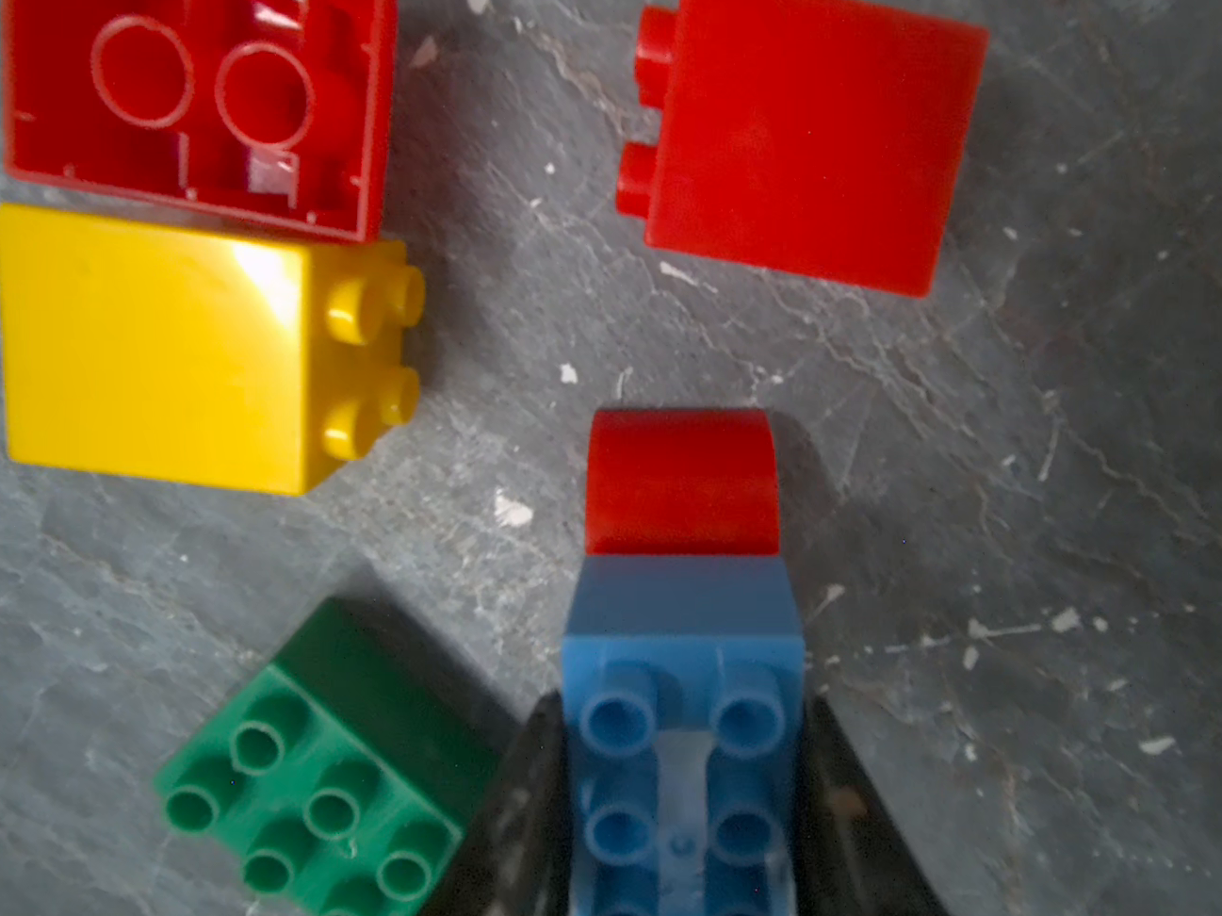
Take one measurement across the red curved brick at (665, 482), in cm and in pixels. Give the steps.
Real size ≈ 3.1 cm
Opposite edges: (587, 482), (777, 482)
Size in pixels = 777 - 587 = 190 px
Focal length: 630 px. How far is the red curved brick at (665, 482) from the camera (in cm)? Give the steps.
Depth = focal length × real size / size in pixels = 630 × 3.1 / 190 = 10.3 cm
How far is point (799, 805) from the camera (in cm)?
8.7
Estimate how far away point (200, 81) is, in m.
0.09
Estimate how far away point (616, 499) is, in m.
0.10
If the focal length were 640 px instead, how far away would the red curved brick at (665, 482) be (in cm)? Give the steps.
Depth = focal length × real size / size in pixels = 640 × 3.1 / 190 = 10.4 cm
